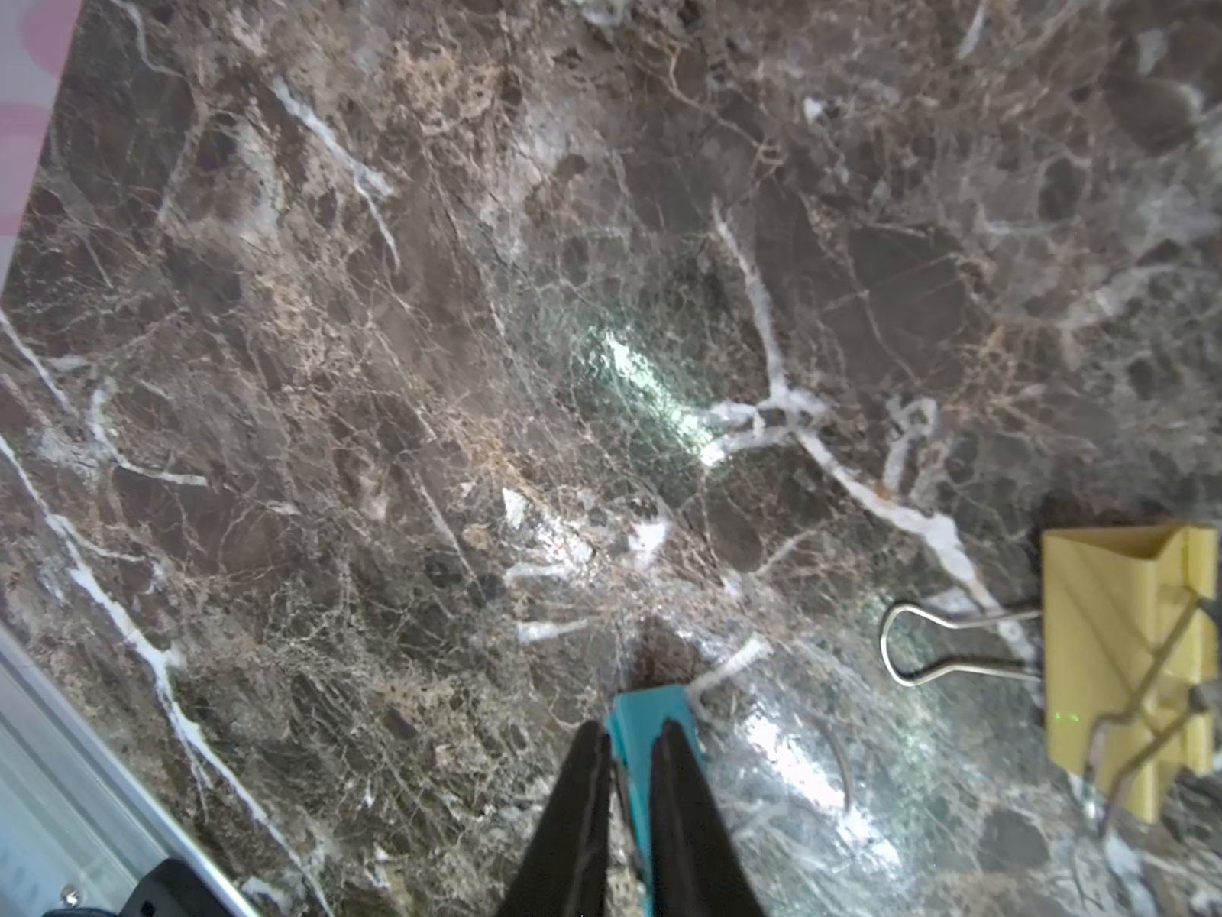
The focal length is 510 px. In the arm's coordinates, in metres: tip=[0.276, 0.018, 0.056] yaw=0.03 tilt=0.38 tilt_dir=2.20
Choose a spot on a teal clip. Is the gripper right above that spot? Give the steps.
Teal clip: at (652, 705)
Where the gripper would land: (666, 626)
Error right in the image ≈ -0.003 m
Error up in the image ≈ -0.020 m
Image right, in the arm's axes = (cos(yaw), sin(yaw)) = (cos(0.03), sin(0.03)) = (1.000, 0.030)
Image up, in the arm's axes = (-sin(yaw), cos(yaw)) = (-0.030, 1.000)
Move = error right · image right + error up · image up = -0.003 · (1.000, 0.030) + (-0.020) · (-0.030, 1.000) = (-0.002, -0.020) m
Target = tip + move = (0.276, 0.018) + (-0.002, -0.020) = (0.274, -0.002) m
Distance to move = √((-0.002)² + (-0.020)²) = 0.02010 m
Lined up (within 0.02 m)? 0.02010 ≥ 0.02, so no
